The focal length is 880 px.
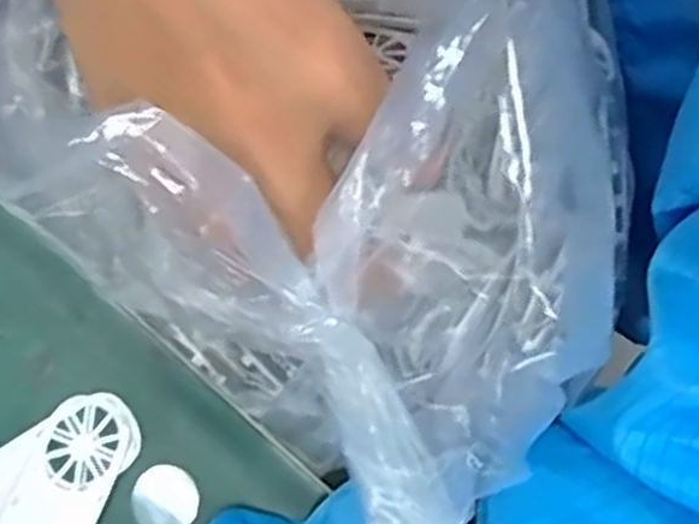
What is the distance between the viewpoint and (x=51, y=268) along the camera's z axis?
1.020ft

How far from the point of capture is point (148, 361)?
0.307 m

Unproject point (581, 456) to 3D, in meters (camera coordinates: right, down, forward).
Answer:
(0.067, 0.055, 0.267)

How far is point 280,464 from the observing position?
0.304m

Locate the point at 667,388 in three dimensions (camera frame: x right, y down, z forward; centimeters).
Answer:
(8.4, 3.3, 24.3)

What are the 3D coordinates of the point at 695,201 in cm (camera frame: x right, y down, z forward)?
(10.4, -1.9, 26.9)

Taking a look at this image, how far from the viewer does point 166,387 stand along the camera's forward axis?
30.6 cm

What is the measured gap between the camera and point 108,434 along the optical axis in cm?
29.8

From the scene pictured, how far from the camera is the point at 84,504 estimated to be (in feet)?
0.958

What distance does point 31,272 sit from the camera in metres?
0.309

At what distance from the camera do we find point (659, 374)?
24.7 centimetres

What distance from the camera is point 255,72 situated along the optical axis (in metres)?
0.213
